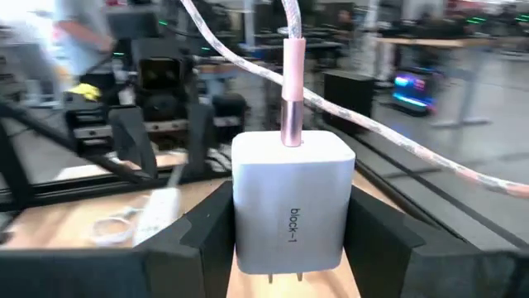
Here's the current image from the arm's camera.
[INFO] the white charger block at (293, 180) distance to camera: 8.3 centimeters
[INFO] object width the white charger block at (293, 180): 3.7 centimeters
